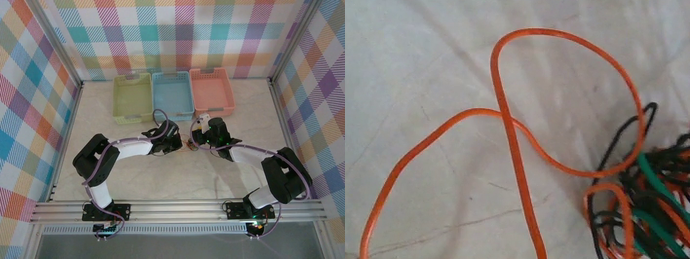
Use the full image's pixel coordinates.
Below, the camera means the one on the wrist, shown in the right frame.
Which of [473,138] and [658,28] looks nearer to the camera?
[473,138]

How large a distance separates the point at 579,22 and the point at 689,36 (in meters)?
0.060

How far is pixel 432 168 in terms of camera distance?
0.112 meters

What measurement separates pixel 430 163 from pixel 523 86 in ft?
0.126

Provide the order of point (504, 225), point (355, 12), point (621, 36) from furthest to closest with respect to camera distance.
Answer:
point (621, 36) > point (504, 225) > point (355, 12)

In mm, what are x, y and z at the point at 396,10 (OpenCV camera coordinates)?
(-32, -32, 106)

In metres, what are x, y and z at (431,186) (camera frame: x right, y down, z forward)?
(-0.025, 0.017, 0.112)

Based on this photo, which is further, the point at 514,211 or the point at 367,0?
the point at 514,211

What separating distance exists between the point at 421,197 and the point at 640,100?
0.092m

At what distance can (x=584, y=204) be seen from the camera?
5.43 inches

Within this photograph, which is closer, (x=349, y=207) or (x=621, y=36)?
(x=349, y=207)

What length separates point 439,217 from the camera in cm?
11.4

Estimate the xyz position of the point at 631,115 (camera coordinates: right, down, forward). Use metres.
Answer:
(0.045, -0.006, 0.149)

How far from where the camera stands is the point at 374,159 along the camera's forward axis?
0.105 m

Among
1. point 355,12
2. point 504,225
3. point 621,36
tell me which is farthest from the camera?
point 621,36

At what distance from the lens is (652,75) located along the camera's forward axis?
0.153m

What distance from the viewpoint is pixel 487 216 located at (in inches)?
4.75

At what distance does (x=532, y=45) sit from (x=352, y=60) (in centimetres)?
5.4

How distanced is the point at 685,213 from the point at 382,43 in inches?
3.93

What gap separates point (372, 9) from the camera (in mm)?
103

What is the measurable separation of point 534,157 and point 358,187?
0.054 m

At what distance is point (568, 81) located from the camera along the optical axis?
5.27 inches

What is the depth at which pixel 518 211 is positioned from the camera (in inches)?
4.97
